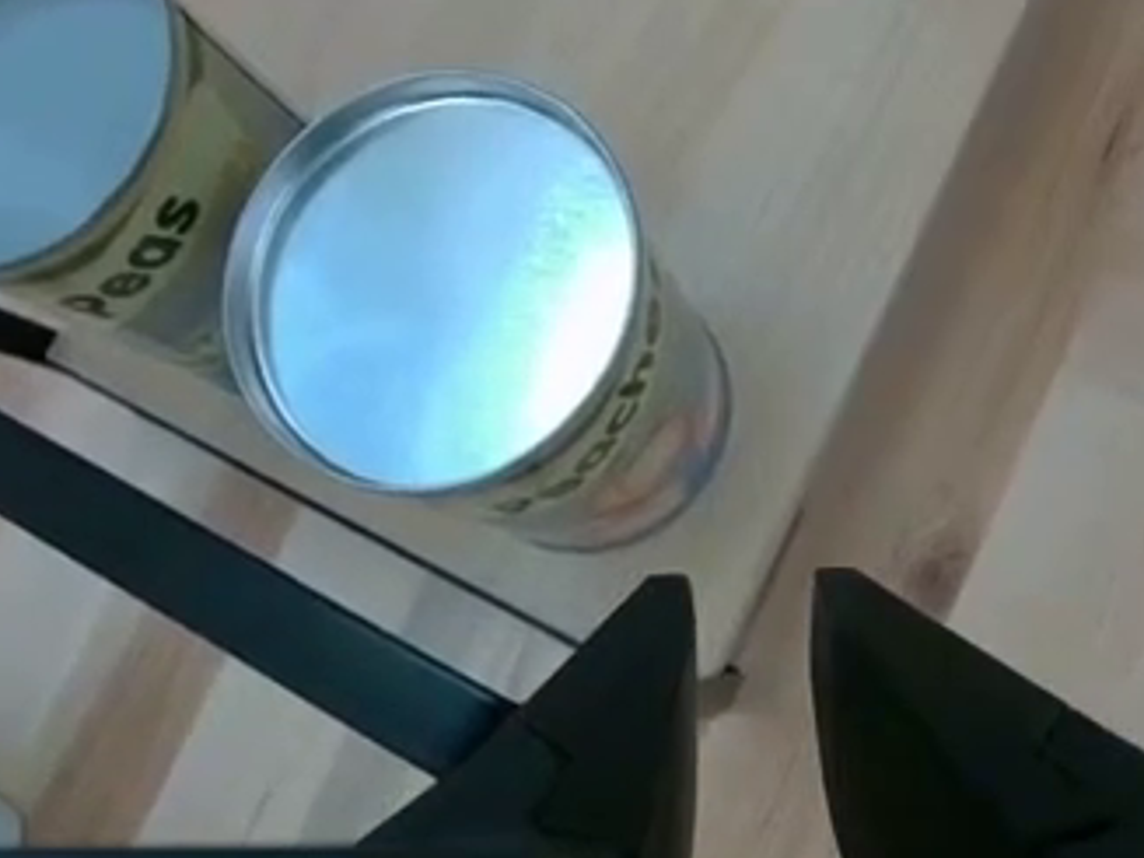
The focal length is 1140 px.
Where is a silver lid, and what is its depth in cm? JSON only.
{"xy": [435, 253], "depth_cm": 17.8}
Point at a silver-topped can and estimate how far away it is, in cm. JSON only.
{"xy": [61, 134], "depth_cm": 19.6}
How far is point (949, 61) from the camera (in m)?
0.27
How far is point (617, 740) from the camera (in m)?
0.07
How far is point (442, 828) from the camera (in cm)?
6.0
